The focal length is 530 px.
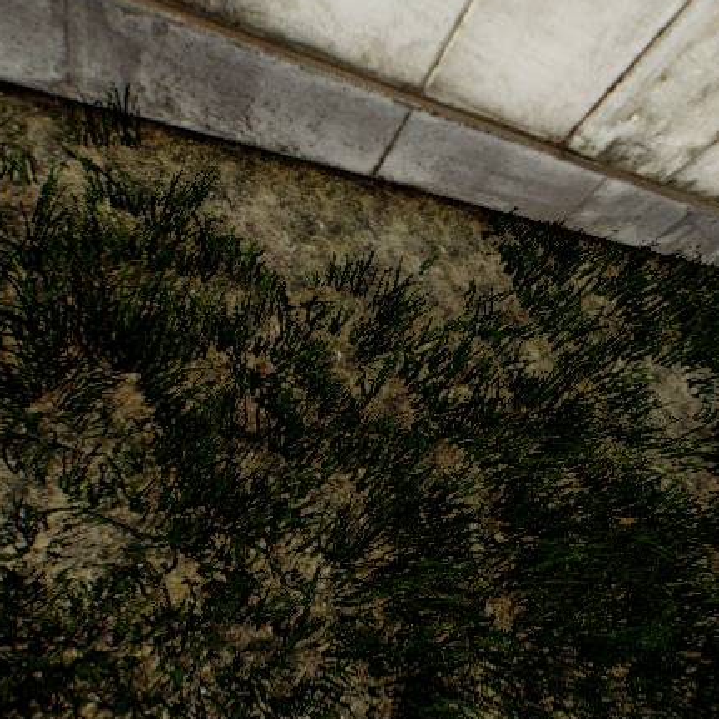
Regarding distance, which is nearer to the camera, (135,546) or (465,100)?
(135,546)

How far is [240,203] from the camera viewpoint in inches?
141

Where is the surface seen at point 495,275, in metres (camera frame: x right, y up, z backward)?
(1.13, 0.68, -4.30)

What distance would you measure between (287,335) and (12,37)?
1931 millimetres

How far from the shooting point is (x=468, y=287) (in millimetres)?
4102

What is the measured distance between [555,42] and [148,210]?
2.60m

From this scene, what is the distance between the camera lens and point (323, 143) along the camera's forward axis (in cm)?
365

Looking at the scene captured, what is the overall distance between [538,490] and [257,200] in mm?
2571

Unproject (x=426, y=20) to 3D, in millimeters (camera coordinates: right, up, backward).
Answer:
(391, 1860, -3007)

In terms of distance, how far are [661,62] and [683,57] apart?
14 centimetres

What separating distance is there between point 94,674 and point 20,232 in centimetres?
212

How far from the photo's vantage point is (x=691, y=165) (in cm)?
423

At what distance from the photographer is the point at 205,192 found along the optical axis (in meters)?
3.27

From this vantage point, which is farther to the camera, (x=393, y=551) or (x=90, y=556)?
(x=393, y=551)

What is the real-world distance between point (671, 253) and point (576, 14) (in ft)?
10.4

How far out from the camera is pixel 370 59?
318 cm

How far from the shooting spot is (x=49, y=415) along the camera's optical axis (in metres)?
2.58

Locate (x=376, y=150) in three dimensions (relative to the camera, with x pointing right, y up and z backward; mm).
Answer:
(144, 1423, -3738)

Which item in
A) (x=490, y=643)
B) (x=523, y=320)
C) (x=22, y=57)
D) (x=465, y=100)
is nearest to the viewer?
(x=490, y=643)

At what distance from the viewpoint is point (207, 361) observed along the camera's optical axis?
2.99 metres

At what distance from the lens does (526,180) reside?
4.14m

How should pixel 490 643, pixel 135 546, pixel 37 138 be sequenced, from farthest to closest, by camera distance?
pixel 37 138 → pixel 490 643 → pixel 135 546
